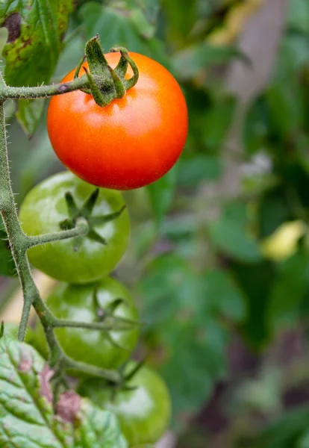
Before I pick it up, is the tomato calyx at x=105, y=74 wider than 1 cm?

yep

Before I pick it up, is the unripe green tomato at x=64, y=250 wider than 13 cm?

nope

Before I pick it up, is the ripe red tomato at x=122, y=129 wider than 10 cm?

nope

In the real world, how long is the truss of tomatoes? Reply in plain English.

It comes to about 18.4 cm.

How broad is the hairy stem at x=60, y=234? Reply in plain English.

Maybe 0.3 cm.

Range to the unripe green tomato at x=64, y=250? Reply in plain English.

The camera is 40.5 cm from the unripe green tomato at x=64, y=250.

